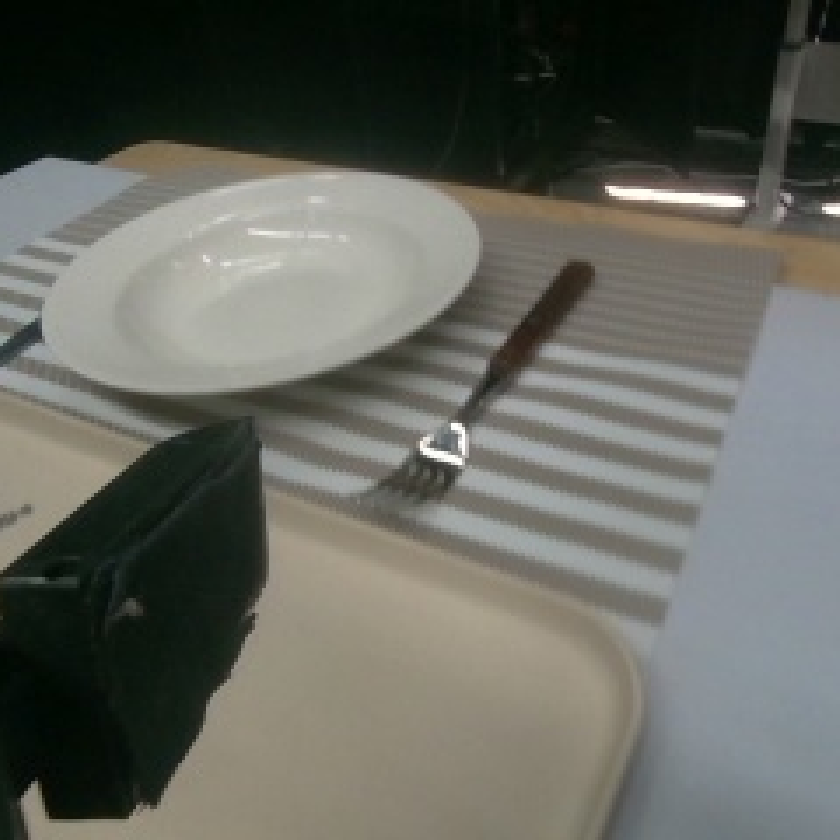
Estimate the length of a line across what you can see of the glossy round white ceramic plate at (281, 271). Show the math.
Real span ≈ 20.5 cm
Edge pixels: (48, 336), (473, 229)
Span in the image = √((473 - 48)² + (336 - 229)²) = 438 px
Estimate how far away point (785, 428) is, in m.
0.313
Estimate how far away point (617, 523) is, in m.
0.281
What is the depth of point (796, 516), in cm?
27.7
